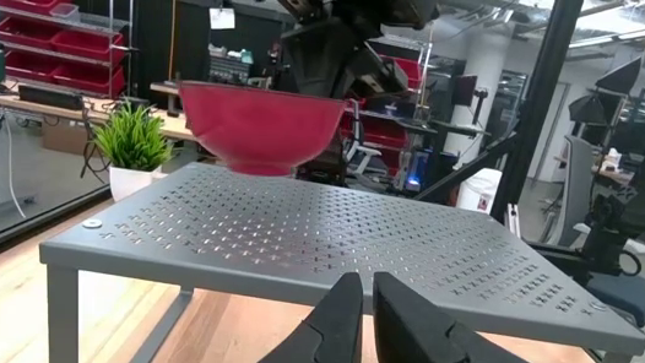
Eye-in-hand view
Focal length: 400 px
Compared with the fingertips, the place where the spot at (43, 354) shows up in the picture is lower.
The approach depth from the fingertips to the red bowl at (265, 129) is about 14.2 cm.
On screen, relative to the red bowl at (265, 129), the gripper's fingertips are lower.
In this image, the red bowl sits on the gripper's left.
